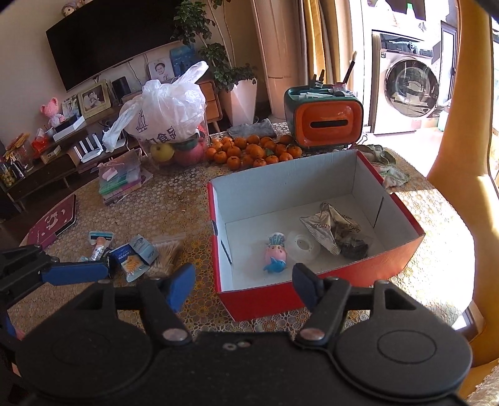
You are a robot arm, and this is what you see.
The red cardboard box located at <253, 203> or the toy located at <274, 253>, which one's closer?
The toy

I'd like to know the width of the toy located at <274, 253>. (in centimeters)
Around 3.2 cm

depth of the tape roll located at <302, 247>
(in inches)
Around 14.9 in

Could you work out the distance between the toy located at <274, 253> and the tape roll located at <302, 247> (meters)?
Around 0.055 m

